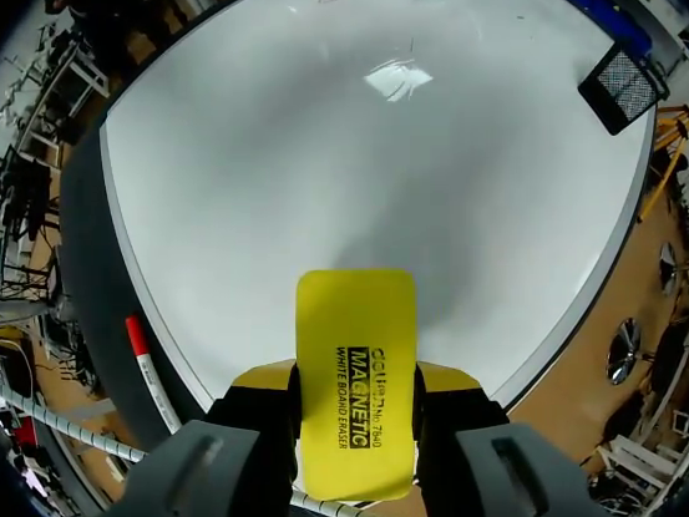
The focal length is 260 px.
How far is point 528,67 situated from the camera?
0.168 meters

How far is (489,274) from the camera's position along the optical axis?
15.6 centimetres

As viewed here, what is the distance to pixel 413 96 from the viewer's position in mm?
177

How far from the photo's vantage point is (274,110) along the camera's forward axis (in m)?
0.190

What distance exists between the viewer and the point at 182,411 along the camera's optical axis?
0.572 feet

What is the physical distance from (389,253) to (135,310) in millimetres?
239

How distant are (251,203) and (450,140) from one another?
15.5cm

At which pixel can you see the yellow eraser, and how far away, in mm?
(354,320), 96 mm

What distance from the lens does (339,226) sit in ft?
0.562

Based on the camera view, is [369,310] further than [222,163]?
No

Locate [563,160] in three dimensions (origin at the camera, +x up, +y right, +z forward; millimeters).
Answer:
(84, 189, 156)

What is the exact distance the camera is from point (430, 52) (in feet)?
0.595

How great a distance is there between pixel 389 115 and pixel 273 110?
0.317 ft

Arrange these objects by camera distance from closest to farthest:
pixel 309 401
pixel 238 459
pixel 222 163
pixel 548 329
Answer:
pixel 238 459, pixel 309 401, pixel 548 329, pixel 222 163

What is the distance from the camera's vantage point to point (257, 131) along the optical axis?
189 millimetres

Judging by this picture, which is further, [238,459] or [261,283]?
[261,283]

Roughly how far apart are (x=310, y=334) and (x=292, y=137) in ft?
0.500

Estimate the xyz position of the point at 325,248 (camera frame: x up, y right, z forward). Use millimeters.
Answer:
(6, -12, 171)
